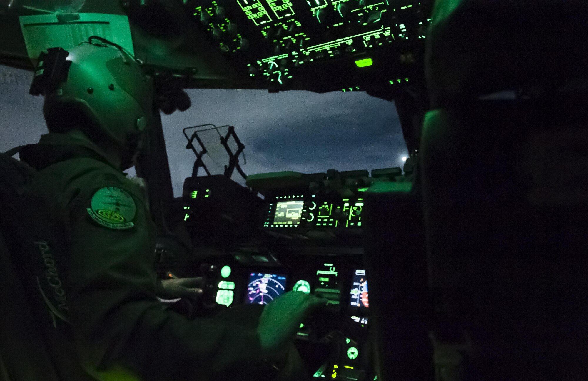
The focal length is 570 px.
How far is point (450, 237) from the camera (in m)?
0.859
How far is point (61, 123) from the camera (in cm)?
121.1
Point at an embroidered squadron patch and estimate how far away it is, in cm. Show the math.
Location: (113, 208)
Edges: (91, 199), (134, 217)
Apparent span = √((134 − 91)² + (217 − 199)²) = 47 px
Real span ≈ 8.3 cm
Distance = focal length × real span ÷ apparent span = 570 × 8.3 ÷ 47 = 100.7 cm
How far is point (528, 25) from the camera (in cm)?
76.2
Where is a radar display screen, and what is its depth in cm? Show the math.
Location: (264, 288)
Edges: (245, 296), (285, 280)
Apparent span = √((285 − 245)² + (296 − 280)²) = 43 px
Real span ≈ 19.4 cm
Distance = focal length × real span ÷ apparent span = 570 × 19.4 ÷ 43 = 257.2 cm
